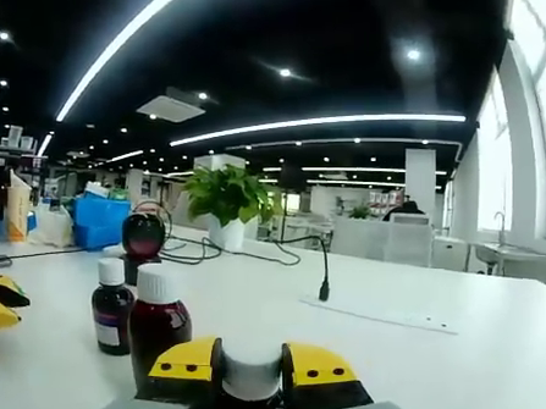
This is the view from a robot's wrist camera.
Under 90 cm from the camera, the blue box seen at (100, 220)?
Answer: Yes.
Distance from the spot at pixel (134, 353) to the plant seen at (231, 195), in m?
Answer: About 0.740 m apart.
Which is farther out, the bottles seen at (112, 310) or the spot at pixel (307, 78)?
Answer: The spot at pixel (307, 78) is the farther one.
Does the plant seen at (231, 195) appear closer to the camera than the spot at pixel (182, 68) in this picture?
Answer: Yes.
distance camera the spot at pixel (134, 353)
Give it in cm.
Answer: 14.2 cm.
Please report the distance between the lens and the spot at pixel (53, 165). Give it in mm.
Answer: Its depth is about 4795 mm.
